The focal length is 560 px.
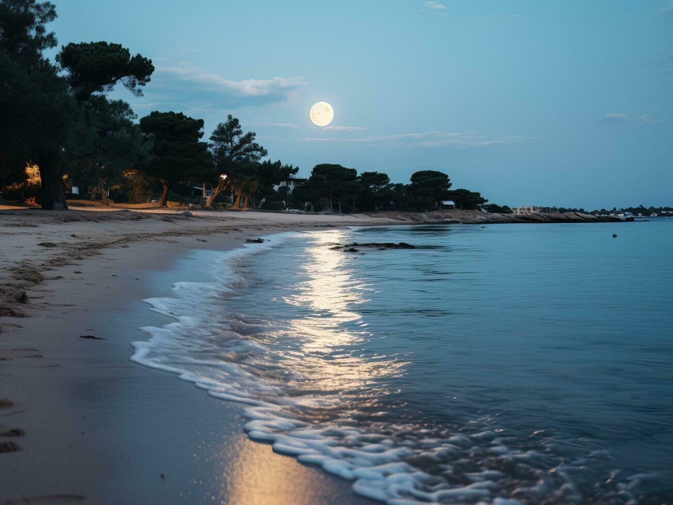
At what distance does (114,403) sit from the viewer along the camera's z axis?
9.76ft

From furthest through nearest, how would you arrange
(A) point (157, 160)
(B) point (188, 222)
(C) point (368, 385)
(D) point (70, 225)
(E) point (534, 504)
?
1. (A) point (157, 160)
2. (B) point (188, 222)
3. (D) point (70, 225)
4. (C) point (368, 385)
5. (E) point (534, 504)

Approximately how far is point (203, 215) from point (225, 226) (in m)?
9.87

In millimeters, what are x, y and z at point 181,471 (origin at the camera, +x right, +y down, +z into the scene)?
(-639, 901, 2258)

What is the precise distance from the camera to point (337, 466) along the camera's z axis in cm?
258

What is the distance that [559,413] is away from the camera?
367 cm

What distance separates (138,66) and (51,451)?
28.8m

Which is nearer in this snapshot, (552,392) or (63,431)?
(63,431)

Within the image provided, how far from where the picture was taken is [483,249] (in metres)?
23.5

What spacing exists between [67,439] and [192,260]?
9.74 metres

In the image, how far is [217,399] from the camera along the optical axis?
3379 millimetres

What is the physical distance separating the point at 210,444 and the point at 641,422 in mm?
2676

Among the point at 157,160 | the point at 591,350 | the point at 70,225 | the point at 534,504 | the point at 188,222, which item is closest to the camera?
the point at 534,504

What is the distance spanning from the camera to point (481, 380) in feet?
14.3

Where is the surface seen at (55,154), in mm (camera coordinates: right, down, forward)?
(-13284, -4618, 25612)

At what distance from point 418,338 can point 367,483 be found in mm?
3528

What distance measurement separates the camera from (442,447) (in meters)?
2.97

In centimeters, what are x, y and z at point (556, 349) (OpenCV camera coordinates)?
(216, 95, 559)

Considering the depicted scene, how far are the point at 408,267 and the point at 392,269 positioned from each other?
0.91 m

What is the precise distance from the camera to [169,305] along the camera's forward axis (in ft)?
21.3

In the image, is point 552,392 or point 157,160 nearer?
point 552,392

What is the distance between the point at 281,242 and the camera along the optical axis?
75.8 ft

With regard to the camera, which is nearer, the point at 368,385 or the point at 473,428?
the point at 473,428
